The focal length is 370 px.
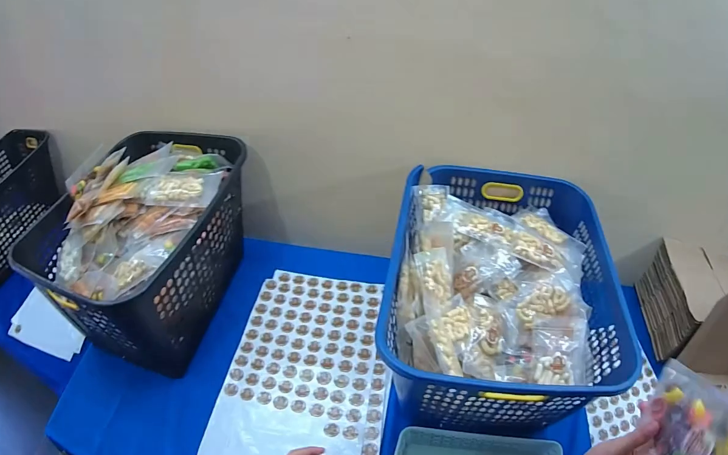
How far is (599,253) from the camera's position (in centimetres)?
67.6

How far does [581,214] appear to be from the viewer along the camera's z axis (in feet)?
2.57

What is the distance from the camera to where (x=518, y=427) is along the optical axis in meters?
0.59

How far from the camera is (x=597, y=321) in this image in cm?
61.4

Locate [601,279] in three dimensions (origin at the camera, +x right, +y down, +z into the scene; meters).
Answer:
(0.486, 0.113, 0.650)

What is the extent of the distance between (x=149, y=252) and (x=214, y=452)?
0.42 metres

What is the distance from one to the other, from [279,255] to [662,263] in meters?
1.17

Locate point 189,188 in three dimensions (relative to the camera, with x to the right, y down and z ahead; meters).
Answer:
(-0.391, -0.084, 0.767)

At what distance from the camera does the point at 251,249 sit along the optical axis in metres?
1.13

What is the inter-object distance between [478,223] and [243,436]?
0.67m

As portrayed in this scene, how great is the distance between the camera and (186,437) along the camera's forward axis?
61.8 cm

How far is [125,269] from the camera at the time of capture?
2.135 ft

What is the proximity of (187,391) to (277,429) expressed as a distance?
241 millimetres

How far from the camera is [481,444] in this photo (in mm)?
605

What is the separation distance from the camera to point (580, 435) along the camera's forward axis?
61.6 cm

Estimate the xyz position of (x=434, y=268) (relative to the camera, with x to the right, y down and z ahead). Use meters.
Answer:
(0.128, 0.075, 0.672)
